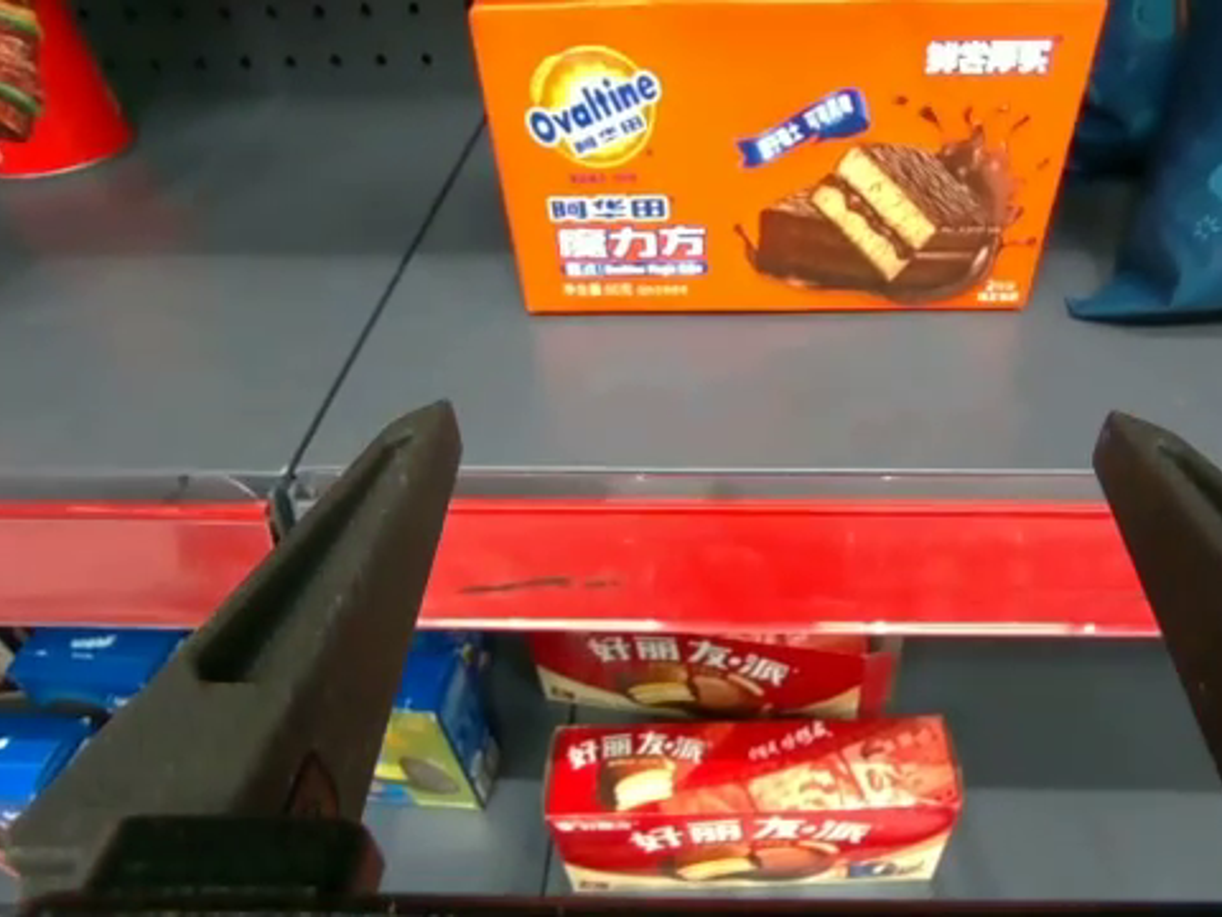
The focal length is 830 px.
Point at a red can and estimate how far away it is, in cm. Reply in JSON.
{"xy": [6, 67], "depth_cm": 35.2}
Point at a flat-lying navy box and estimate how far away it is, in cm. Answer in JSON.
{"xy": [80, 663], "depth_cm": 51.7}
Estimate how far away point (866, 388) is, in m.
0.266
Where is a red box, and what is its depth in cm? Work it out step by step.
Location: (770, 801)
Opposite edges: (548, 810), (960, 797)
Size in pixels = √((960 − 548)² + (810 − 797)²) = 412 px
Physical size ≈ 24.1 cm
Distance from the camera = focal length × physical size ÷ size in pixels = 830 × 24.1 ÷ 412 = 48.6 cm
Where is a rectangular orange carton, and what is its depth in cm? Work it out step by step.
Location: (775, 154)
Opposite edges: (497, 156), (1062, 156)
Size in pixels = 1062 − 497 = 565 px
Physical size ≈ 17.6 cm
Distance from the camera = focal length × physical size ÷ size in pixels = 830 × 17.6 ÷ 565 = 25.9 cm
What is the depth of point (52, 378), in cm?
27.6
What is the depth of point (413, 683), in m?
0.508
